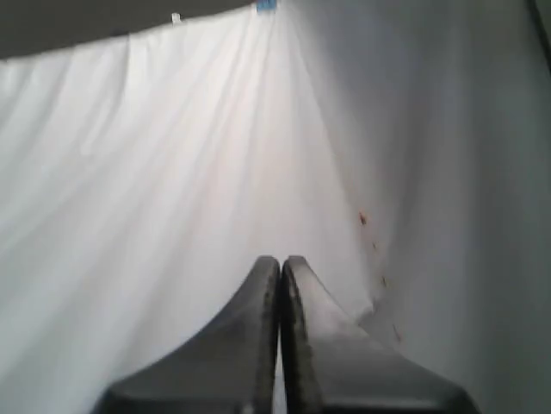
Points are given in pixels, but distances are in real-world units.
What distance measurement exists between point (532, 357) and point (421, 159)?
0.470 metres

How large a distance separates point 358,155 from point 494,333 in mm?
476

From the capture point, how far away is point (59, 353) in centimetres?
98.0

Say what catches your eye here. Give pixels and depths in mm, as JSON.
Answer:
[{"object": "pale draped backdrop", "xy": [172, 173], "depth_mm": 969}]

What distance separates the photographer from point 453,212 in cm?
95.9

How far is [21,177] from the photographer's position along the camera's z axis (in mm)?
978

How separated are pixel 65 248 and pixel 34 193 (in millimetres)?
146

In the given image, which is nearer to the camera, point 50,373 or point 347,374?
point 347,374

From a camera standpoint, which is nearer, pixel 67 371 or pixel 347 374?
pixel 347 374

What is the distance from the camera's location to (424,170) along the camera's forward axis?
38.57 inches

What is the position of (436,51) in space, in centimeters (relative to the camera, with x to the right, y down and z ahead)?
(38.0, -32.4, 100.2)

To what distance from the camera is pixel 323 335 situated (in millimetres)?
75

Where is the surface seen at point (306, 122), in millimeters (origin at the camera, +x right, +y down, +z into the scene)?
(73, -158, 984)

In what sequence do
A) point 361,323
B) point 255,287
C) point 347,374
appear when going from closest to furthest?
point 347,374 → point 255,287 → point 361,323

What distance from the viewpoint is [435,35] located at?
100.3cm

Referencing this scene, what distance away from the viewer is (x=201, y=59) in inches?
38.57

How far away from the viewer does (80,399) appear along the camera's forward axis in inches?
37.98

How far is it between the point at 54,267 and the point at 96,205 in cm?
16.6
